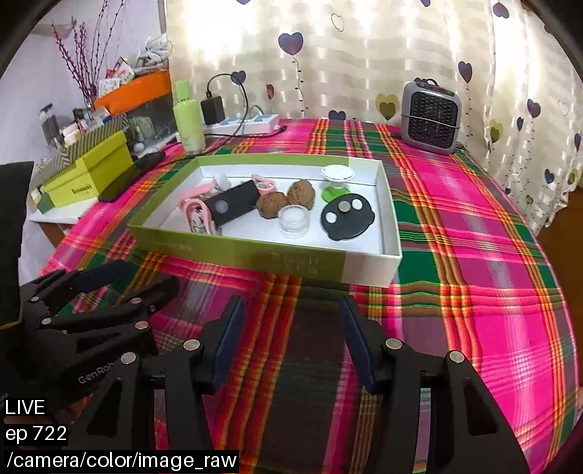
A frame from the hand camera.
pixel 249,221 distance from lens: 22.0 centimetres
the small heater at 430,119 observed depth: 29.7 centimetres
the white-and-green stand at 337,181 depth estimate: 20.6 centimetres
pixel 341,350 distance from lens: 12.6 centimetres
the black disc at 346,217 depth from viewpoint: 18.6 centimetres
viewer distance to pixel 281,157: 25.2 centimetres
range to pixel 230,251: 16.4 centimetres
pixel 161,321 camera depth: 14.7 centimetres
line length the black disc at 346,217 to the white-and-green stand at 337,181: 4.3 centimetres
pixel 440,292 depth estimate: 14.5 centimetres
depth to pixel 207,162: 27.7 centimetres
